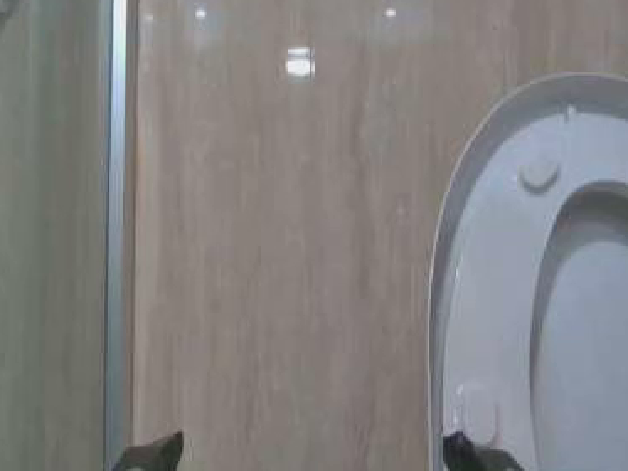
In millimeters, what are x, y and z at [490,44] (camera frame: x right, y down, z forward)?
(278, -226, 899)

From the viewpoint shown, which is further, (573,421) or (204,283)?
(204,283)

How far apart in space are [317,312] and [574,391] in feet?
1.30

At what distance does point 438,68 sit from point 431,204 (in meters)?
0.17

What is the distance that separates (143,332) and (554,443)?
599 mm

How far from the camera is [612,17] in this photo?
35.52 inches

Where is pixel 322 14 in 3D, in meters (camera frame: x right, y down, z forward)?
(0.010, -0.267, 0.907)

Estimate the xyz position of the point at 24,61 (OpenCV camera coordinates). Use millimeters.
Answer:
(-322, -144, 603)

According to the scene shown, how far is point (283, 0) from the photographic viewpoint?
910 mm

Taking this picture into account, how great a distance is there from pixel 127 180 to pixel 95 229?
0.297 feet

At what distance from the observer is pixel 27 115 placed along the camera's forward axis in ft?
2.00

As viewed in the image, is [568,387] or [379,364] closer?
[568,387]

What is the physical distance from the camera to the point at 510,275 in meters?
0.55

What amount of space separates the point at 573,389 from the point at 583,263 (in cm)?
10.2

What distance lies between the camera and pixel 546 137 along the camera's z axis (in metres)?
0.61

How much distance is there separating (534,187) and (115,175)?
62.3 cm

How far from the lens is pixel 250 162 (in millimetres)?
882

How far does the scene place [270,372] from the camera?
84.6cm

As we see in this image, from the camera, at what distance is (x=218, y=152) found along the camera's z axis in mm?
884

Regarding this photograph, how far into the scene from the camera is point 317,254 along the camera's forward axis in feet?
2.84

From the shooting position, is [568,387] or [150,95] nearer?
[568,387]
